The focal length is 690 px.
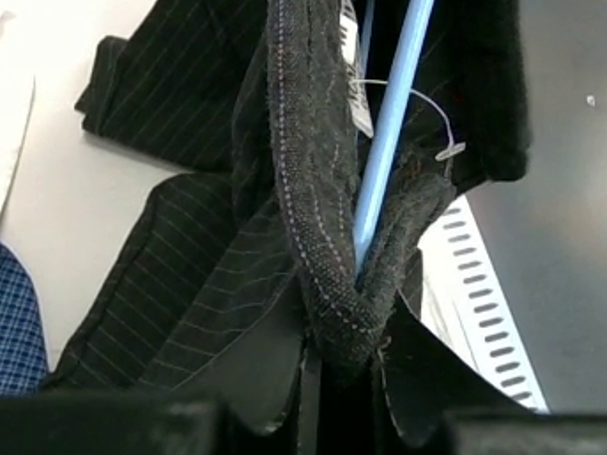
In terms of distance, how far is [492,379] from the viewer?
0.481 meters

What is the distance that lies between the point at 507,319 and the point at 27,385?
326 mm

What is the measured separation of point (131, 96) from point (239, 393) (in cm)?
46.2

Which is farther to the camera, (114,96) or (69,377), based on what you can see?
(114,96)

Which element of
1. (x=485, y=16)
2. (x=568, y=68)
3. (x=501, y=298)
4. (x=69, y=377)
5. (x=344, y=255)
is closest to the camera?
(x=344, y=255)

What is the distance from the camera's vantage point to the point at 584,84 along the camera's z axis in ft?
1.892

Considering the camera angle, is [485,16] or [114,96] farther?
[114,96]

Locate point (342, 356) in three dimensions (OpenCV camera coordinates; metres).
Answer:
(0.006, 0.018, 0.100)

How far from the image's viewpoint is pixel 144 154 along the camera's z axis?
527 millimetres

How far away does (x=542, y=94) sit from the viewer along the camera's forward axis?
22.44 inches

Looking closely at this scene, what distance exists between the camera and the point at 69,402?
36 mm

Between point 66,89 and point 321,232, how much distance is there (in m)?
0.483

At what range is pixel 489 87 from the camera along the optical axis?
18.7 cm

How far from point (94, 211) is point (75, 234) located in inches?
0.84

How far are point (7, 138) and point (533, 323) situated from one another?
0.409m

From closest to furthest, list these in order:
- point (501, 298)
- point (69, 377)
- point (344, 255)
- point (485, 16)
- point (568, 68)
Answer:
point (344, 255), point (485, 16), point (69, 377), point (501, 298), point (568, 68)

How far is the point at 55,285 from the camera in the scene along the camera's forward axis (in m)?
0.485

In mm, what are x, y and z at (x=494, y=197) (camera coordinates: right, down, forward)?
(149, -24, 533)

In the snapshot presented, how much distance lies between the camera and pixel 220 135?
0.494 m

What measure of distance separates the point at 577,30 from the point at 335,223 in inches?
22.32

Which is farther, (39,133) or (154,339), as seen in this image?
(39,133)

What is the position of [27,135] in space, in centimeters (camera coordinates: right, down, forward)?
(-20.7, -7.0, 52.6)

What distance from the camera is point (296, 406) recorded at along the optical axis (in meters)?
0.075
